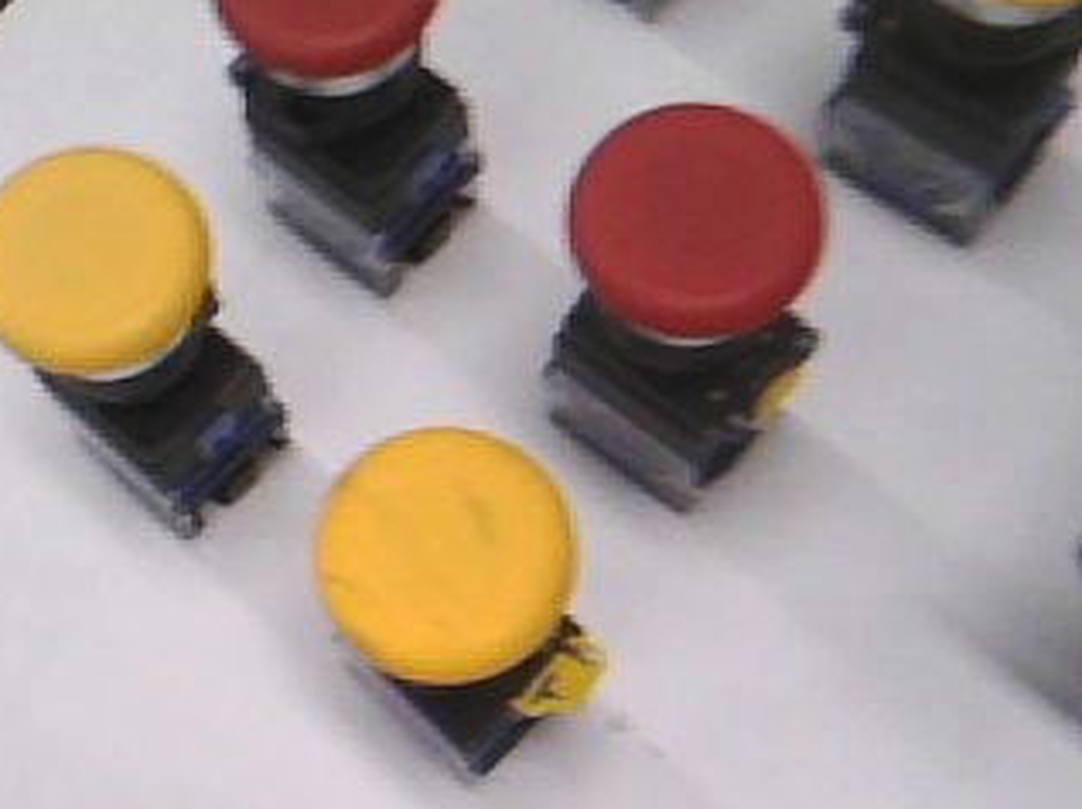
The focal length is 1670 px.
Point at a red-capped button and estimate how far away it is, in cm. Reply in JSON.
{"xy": [694, 206], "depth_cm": 25.7}
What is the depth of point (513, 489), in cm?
24.6
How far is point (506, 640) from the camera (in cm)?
24.2
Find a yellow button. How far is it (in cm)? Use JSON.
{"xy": [90, 250], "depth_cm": 26.4}
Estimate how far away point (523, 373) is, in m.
0.322
